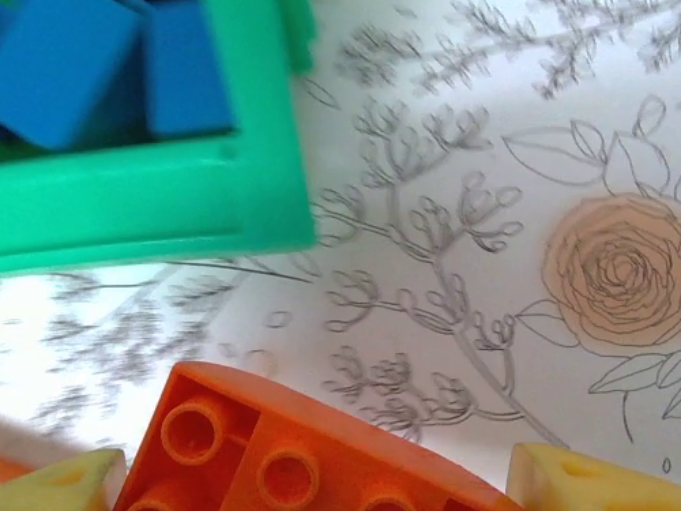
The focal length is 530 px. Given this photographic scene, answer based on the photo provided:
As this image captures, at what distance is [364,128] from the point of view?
0.148 metres

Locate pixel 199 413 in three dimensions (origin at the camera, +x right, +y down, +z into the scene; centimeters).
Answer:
(-2.2, 2.5, 8.2)

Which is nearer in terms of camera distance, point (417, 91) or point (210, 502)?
point (210, 502)

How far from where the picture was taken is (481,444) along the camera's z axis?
0.439 ft

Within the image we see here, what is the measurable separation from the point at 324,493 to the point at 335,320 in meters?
0.068

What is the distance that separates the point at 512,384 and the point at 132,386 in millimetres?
103

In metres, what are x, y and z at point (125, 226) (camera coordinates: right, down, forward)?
(-0.047, -0.006, 0.115)

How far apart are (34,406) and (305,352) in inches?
3.27

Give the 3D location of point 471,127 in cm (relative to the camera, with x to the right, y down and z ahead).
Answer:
(3.5, -3.4, 14.4)

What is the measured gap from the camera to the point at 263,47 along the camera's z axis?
8.7 cm

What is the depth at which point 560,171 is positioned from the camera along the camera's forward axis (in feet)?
0.460

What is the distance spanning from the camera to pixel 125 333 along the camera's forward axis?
14.9 cm

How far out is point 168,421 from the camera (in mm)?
77

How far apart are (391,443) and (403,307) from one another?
5.3cm

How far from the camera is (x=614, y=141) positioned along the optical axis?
0.140m

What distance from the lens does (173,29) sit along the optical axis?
120 mm

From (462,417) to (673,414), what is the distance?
49mm

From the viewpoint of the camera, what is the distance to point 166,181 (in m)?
0.108

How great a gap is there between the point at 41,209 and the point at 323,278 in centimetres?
7.0

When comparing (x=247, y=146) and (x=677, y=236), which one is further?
(x=677, y=236)
